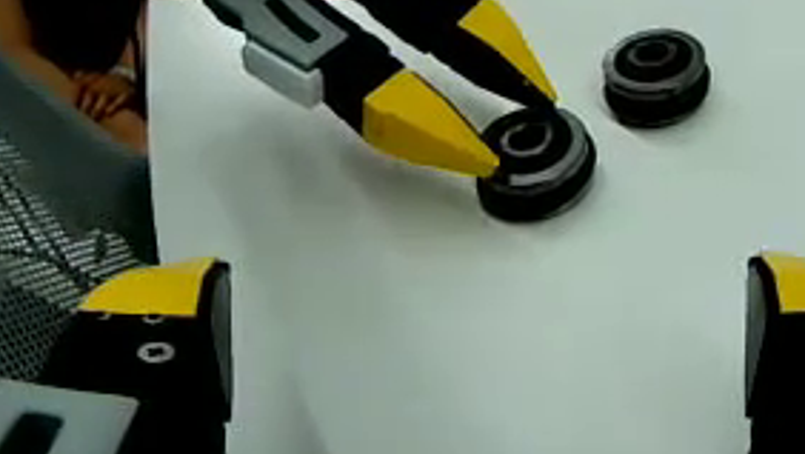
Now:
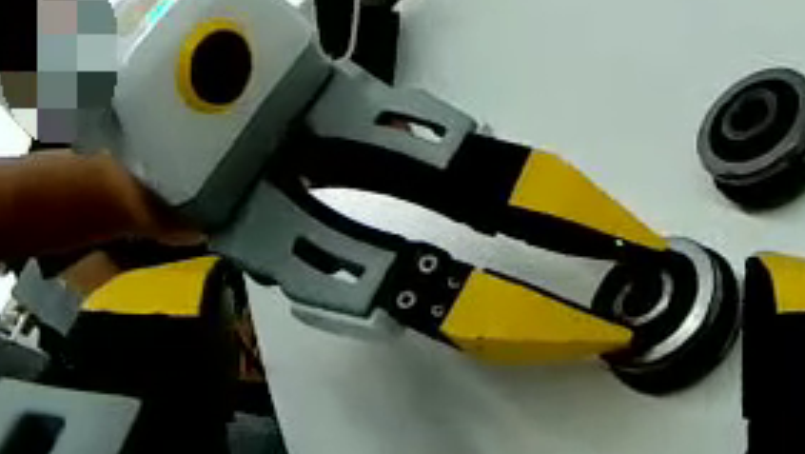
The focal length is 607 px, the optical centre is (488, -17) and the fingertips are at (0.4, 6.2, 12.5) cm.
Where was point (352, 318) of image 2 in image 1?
[295, 68]
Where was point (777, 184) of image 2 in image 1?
[650, 108]
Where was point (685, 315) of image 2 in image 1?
[550, 164]
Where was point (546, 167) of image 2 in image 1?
[492, 12]
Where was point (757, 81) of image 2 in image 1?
[668, 34]
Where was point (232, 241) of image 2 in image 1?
out of view
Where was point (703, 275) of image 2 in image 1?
[575, 141]
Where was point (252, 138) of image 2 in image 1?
out of view
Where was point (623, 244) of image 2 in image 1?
[531, 87]
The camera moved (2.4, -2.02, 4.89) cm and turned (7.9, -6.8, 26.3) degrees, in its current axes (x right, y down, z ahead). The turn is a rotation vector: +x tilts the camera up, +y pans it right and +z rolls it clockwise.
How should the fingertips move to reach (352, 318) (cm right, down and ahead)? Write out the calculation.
In image 1: (295, 68)
Lens distortion: too large to triangulate
Depth by eye: about 14.4 cm
Right of the camera: about -3.7 cm
Down from the camera: about 9.1 cm
Offset = (right, down, depth) - fingertips = (-3.7, 9.1, 14.4) - (0.4, 6.2, 12.5) = (-4.1, 2.9, 1.9) cm
If I closed now, would that point be between the fingertips? no
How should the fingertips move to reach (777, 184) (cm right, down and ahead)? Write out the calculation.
In image 1: (650, 108)
Lens distortion: too large to triangulate
Depth by eye: about 15.1 cm
Right of the camera: about 8.2 cm
Down from the camera: about 5.7 cm
Offset = (right, down, depth) - fingertips = (8.2, 5.7, 15.1) - (0.4, 6.2, 12.5) = (7.8, -0.5, 2.6) cm
If I closed now, would that point be between the fingertips? no
